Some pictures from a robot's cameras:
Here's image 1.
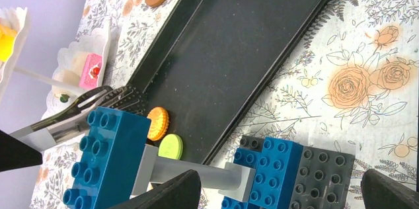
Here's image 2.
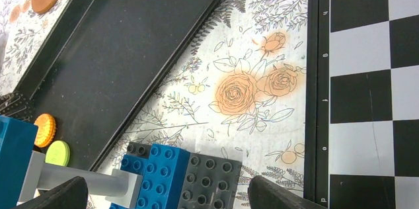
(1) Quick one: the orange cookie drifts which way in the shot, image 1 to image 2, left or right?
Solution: Left.
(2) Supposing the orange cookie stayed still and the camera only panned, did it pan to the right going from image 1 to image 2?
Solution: Yes.
